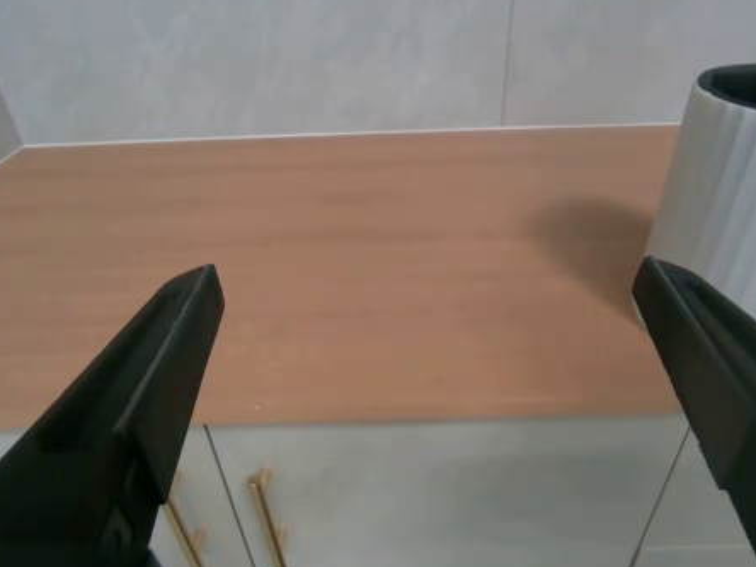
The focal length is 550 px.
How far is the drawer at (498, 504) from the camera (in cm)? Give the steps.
Physical size ≈ 39.8 cm
Endpoints: (237, 511), (656, 500)
Apparent size = √((656 − 237)² + (511 − 500)²) = 419 px
Depth = focal length × physical size / apparent size = 550 × 39.8 / 419 = 52.2 cm
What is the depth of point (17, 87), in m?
0.845
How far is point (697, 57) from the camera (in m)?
0.863
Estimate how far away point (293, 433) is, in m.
0.436
